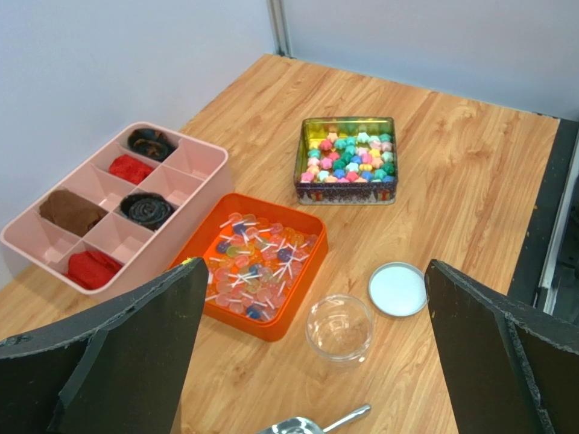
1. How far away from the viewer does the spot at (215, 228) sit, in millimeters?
652 mm
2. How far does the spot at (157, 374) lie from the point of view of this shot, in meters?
0.105 m
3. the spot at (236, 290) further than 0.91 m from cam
no
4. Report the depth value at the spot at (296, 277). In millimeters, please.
531 mm
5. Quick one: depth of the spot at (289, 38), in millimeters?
1017 mm
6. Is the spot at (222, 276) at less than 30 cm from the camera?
no
